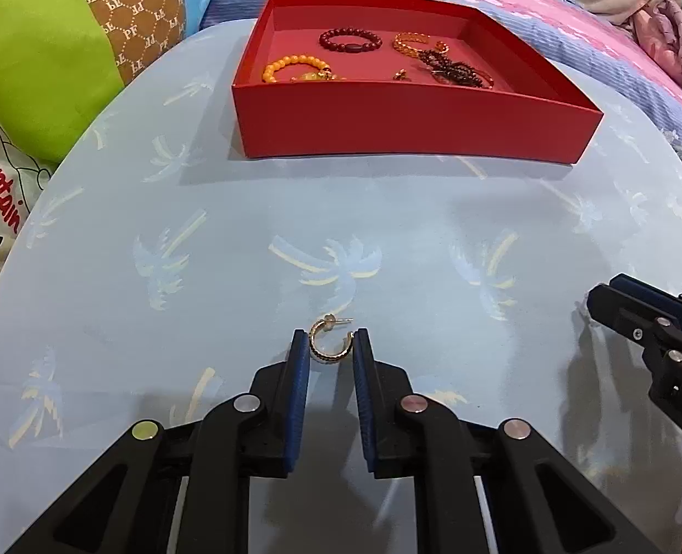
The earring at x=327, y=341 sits 13.5 centimeters from the camera.
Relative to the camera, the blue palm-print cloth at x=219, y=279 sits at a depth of 14.5 centimeters.
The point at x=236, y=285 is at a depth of 14.5 centimeters.
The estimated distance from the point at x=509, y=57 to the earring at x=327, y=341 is 31.6 centimeters.
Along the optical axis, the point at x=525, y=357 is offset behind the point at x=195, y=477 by 8.4 centimeters.
